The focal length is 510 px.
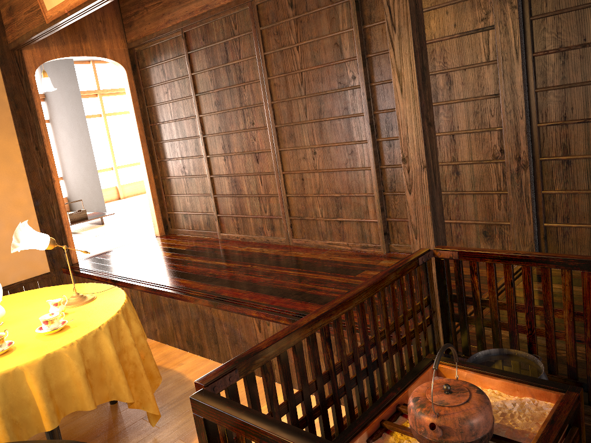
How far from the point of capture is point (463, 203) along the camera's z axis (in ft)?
10.8

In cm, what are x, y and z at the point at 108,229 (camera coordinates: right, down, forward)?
(-242, 29, 660)

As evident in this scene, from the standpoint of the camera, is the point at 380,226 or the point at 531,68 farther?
the point at 380,226

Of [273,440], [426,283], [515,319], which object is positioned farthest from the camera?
[426,283]

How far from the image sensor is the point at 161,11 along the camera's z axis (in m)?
4.79

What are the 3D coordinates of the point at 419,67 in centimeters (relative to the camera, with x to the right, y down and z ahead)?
(48, -54, 199)

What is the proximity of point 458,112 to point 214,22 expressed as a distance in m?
2.31

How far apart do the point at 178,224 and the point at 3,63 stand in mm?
2210

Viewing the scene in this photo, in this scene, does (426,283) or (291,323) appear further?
(291,323)

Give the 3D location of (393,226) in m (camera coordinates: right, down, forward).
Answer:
(0.70, 0.14, 3.69)

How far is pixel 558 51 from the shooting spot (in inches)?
107

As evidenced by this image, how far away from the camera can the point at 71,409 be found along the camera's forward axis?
223 cm

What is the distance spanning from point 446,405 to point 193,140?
4241 millimetres

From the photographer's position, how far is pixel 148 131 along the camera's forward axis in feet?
18.0

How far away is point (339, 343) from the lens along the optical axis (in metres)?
1.58

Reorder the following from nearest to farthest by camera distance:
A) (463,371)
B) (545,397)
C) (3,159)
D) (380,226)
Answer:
1. (545,397)
2. (463,371)
3. (380,226)
4. (3,159)

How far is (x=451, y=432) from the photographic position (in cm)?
113

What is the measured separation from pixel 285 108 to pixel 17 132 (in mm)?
2433

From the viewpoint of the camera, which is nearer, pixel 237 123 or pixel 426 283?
pixel 426 283

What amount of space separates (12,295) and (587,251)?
3.40 m

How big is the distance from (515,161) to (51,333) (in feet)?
8.53

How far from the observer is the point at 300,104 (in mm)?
3944

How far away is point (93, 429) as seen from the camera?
111 inches
